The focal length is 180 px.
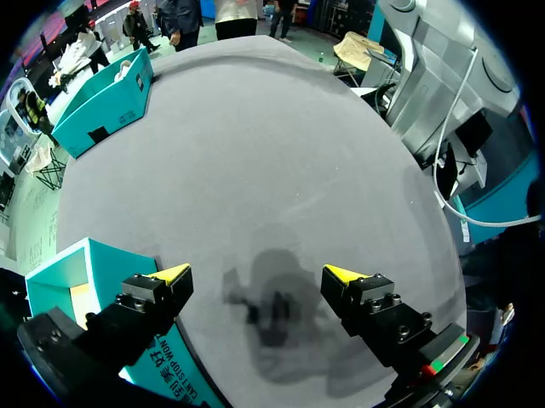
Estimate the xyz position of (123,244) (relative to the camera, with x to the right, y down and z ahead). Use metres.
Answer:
(-0.255, 0.073, 0.240)

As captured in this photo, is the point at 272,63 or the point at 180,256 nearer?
the point at 180,256

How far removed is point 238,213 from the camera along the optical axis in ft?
0.892

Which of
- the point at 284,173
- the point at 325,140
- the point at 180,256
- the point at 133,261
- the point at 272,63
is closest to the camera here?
the point at 133,261

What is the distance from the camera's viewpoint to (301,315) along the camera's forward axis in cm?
21.5

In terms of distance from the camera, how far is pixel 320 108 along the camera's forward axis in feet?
1.263

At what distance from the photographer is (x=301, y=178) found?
30.0 cm

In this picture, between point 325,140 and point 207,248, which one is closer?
point 207,248

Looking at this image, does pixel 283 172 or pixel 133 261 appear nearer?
pixel 133 261

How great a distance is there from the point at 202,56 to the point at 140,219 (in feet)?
2.326

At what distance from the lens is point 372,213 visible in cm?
27.9

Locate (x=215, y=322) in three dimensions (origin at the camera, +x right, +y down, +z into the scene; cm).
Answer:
(-7.1, 16.8, 20.7)

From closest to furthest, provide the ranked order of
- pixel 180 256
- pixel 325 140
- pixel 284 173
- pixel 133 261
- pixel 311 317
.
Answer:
pixel 133 261 < pixel 311 317 < pixel 180 256 < pixel 284 173 < pixel 325 140

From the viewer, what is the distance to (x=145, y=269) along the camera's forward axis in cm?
19.6

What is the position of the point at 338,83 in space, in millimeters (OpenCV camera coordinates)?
(234, -389, 454)

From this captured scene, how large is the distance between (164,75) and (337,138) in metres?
0.657

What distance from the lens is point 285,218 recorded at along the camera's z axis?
0.891 feet

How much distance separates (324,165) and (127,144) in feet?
1.498

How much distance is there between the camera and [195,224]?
0.262m

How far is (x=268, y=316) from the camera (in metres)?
0.214

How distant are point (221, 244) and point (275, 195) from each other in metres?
0.112

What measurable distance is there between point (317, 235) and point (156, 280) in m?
0.234

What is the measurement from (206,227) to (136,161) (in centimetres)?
23.2
